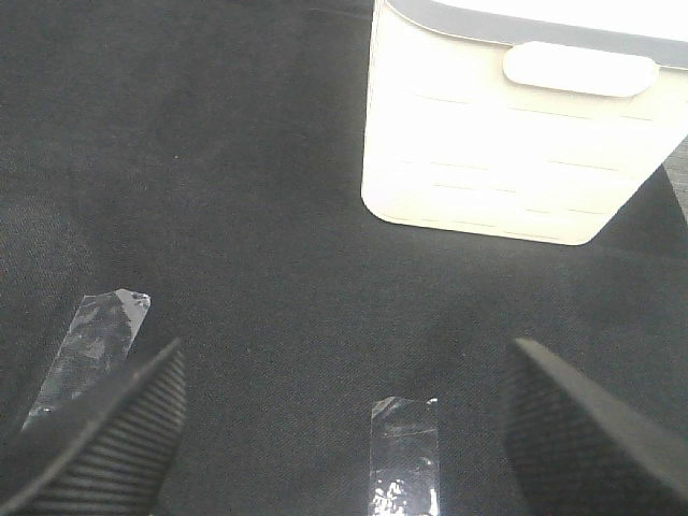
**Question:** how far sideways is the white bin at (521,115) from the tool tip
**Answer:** 12.2 centimeters right

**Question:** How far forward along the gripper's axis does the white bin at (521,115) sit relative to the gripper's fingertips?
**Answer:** 25.8 centimeters

